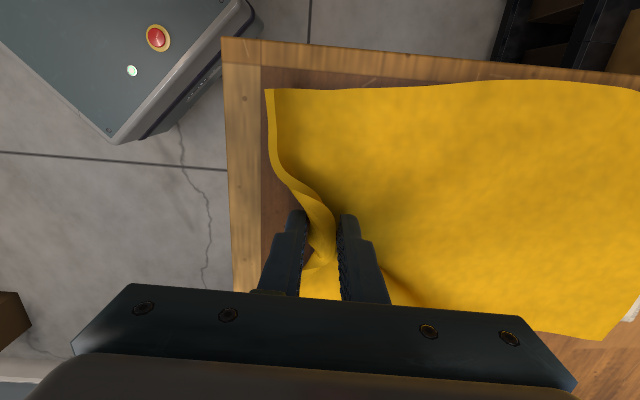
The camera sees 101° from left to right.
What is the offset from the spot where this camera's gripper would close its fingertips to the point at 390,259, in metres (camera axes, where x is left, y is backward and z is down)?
(-0.046, -0.018, 0.024)

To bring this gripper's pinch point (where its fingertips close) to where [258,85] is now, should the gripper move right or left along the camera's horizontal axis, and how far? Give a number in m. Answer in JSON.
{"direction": "left", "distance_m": 0.034}

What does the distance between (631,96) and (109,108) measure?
78.2cm

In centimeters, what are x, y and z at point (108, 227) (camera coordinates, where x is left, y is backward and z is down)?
(78.8, -99.7, 10.2)

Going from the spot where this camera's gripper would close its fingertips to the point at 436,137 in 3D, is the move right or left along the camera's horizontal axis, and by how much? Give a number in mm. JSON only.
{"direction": "right", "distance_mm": 63}

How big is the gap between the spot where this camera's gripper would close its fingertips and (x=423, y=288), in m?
0.09

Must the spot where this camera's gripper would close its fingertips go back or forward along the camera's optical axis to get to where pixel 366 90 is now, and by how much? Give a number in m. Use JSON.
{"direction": "back", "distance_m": 0.027}

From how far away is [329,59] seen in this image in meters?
0.14

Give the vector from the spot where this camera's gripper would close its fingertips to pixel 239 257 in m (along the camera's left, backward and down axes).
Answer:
(0.057, -0.023, 0.024)

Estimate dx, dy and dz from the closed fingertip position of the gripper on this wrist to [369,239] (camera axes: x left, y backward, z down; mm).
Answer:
(-31, -12, 10)

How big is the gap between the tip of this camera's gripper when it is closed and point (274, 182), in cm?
4.0

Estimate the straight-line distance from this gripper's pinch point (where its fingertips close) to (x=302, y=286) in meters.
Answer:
0.05

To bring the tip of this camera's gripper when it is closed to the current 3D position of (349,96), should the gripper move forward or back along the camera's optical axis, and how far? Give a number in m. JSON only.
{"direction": "back", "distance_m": 0.024}

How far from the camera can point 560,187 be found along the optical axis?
0.16 meters

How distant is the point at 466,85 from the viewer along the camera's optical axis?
0.14 m

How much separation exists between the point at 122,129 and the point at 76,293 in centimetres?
94.5

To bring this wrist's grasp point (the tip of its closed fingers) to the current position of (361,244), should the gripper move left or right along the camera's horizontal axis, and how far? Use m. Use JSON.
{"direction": "right", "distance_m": 0.018}

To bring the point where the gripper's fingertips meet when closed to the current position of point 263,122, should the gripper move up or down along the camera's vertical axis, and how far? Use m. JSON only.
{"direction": "up", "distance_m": 0.060}

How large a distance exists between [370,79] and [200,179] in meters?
0.90

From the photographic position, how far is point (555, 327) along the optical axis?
20.2 centimetres
